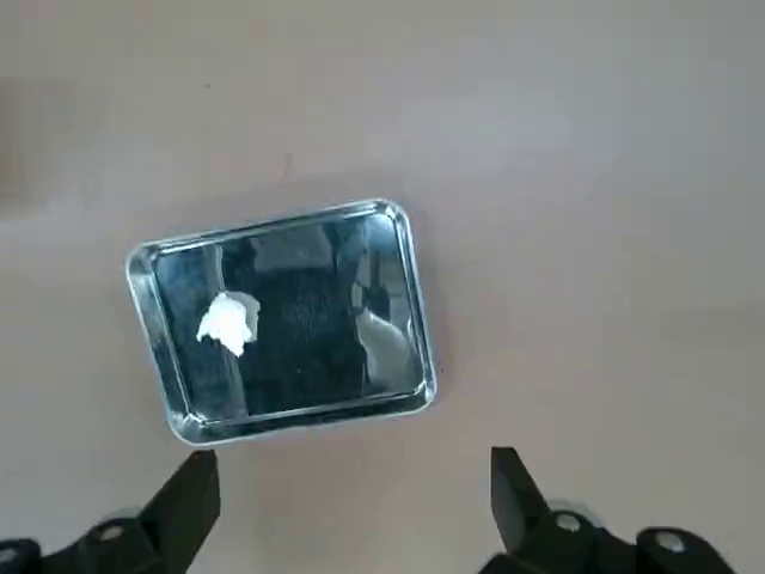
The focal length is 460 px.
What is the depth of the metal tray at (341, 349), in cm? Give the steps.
Actual size ≈ 26.8 cm
Edges: (150, 347), (421, 301)
Size in the image = √((421 − 150)² + (347 − 301)²) = 275 px
Depth = focal length × actual size ÷ size in the image = 460 × 26.8 ÷ 275 = 44.8 cm
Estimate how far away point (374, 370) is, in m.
0.446
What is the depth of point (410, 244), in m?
0.423
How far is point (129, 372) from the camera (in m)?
0.464
